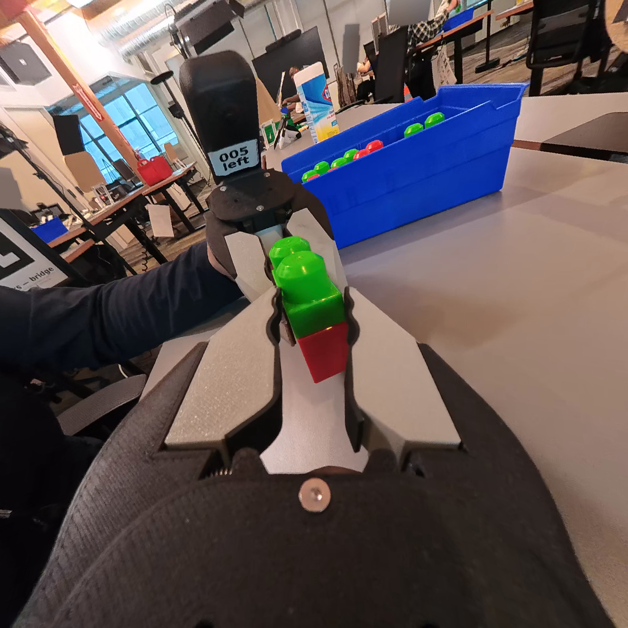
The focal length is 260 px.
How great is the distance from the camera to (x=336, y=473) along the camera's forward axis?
0.165m

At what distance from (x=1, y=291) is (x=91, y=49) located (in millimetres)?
6648

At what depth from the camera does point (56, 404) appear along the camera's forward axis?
1.811 m

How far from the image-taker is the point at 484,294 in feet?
0.732

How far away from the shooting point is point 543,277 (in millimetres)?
213

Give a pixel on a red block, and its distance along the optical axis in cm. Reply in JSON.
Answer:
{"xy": [324, 353], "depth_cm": 15.0}

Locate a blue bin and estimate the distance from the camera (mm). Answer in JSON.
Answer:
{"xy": [408, 183], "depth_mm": 310}

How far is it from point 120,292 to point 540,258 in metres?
0.451

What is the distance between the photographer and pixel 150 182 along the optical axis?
151.69 inches

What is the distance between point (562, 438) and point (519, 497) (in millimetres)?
126

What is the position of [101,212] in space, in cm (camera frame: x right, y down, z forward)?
(-160.0, -76.6, 198.1)

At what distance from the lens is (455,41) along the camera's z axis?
3.161 meters

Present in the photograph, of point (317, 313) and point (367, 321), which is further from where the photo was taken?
point (317, 313)

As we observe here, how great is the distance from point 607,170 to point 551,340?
0.822 ft

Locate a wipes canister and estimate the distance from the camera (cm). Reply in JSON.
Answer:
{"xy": [316, 102], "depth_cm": 74.4}

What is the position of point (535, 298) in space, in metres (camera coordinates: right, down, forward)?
(0.170, -0.012, 0.202)

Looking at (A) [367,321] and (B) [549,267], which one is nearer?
(A) [367,321]

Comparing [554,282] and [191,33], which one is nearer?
[554,282]

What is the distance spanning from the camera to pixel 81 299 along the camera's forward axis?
0.319m

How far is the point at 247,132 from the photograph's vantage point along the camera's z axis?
196mm

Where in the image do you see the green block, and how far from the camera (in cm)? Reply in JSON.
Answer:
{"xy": [305, 282], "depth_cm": 13.2}
